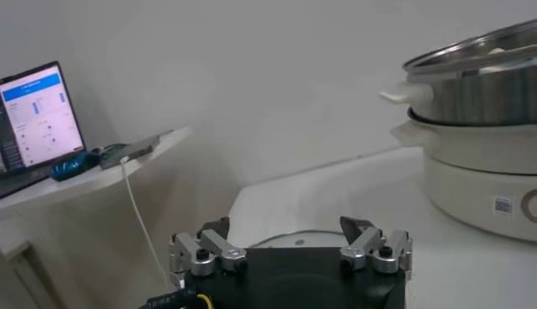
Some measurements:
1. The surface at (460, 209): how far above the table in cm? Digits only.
3
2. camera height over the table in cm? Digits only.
26
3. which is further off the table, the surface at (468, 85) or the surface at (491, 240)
surface at (468, 85)
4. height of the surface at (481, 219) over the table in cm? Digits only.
3
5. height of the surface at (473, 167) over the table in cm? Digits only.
10
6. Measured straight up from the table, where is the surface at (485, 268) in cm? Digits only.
0
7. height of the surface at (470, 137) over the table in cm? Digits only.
13
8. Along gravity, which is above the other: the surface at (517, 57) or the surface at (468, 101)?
surface at (517, 57)
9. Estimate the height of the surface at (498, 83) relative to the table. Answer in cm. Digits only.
19
